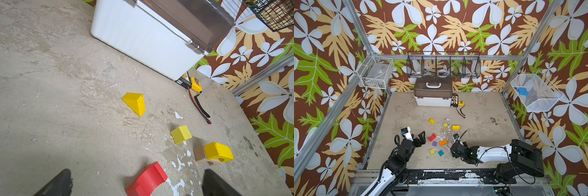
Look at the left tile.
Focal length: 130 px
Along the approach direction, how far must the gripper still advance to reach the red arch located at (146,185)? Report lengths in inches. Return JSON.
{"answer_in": 2.9}
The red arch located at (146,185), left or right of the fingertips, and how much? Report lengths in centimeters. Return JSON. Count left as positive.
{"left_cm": -1.7}
